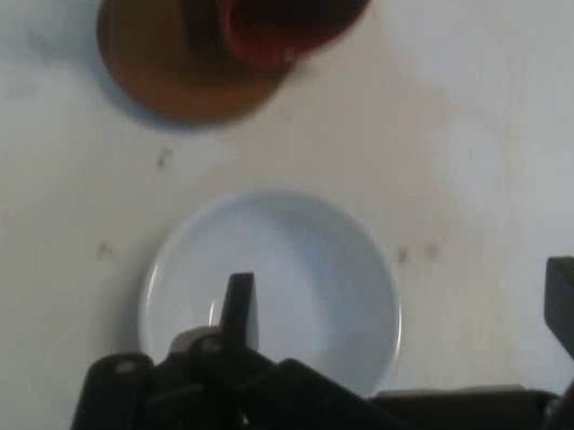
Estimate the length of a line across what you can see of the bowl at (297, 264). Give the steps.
True size ≈ 15.1 cm
Opposite edges: (150, 265), (400, 306)
Size in the image = sqrt((400 - 150)^2 + (306 - 265)^2) = 253 px
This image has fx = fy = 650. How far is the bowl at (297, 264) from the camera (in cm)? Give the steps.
Depth = focal length * true size / size in the image = 650 * 15.1 / 253 = 38.8 cm
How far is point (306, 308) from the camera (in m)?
0.412
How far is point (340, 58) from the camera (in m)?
0.484
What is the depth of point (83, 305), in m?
0.421
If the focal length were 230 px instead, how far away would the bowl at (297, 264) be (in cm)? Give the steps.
Depth = focal length * true size / size in the image = 230 * 15.1 / 253 = 13.7 cm
